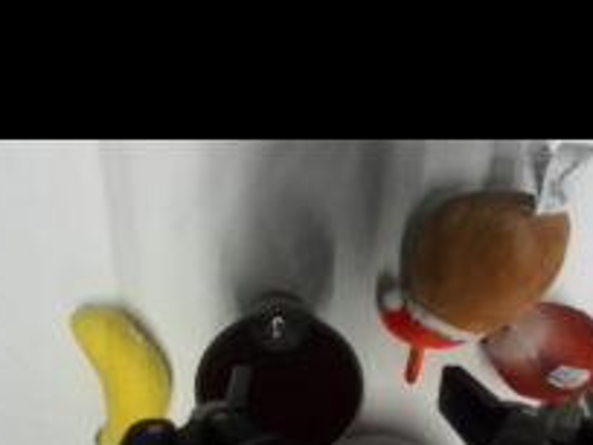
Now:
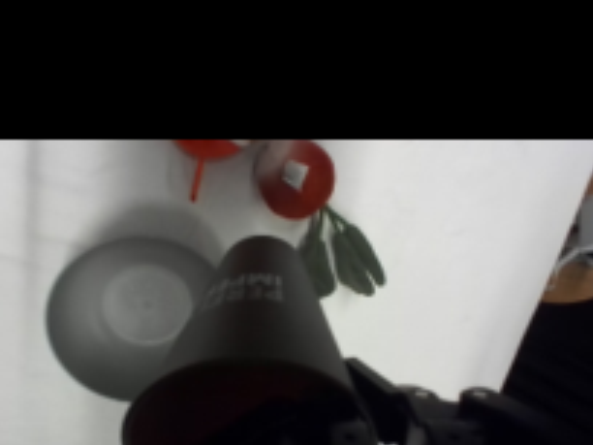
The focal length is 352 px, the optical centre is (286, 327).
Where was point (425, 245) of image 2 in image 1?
out of view
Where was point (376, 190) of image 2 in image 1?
out of view
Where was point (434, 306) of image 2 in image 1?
out of view
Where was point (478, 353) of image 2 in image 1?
out of view
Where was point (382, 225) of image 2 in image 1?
out of view
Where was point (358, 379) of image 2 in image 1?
on the gripper
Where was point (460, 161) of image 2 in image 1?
out of view
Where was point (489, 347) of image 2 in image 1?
out of view
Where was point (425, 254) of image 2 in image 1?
out of view
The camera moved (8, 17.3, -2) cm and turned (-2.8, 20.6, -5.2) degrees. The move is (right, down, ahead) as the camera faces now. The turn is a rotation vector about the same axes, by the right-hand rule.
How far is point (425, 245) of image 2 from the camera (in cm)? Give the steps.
Match in image 1: out of view, so can't triangulate
Estimated depth ≈ 48.8 cm
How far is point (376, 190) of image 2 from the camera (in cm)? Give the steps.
Match in image 1: out of view, so can't triangulate
Estimated depth ≈ 43.6 cm
